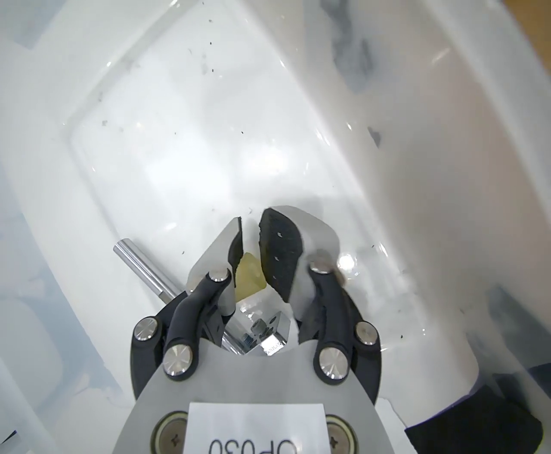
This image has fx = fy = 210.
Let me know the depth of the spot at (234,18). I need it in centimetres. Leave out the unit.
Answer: 11.4
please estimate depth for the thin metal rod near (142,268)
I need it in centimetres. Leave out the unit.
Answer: 15.7
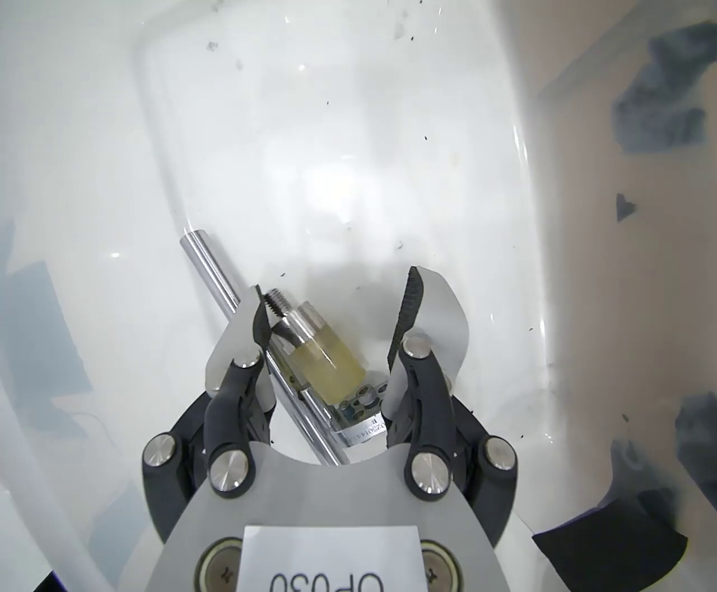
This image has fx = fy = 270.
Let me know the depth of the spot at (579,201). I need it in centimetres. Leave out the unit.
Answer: 10.6
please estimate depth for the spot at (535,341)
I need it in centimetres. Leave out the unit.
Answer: 13.0
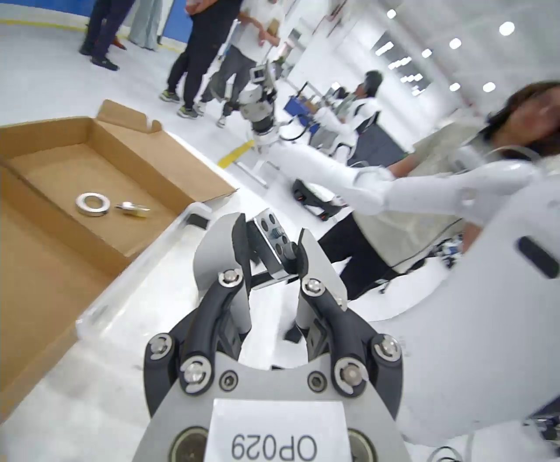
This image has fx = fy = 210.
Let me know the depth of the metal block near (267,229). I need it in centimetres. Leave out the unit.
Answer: 13.2
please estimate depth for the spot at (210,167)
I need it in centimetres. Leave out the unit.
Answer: 71.8
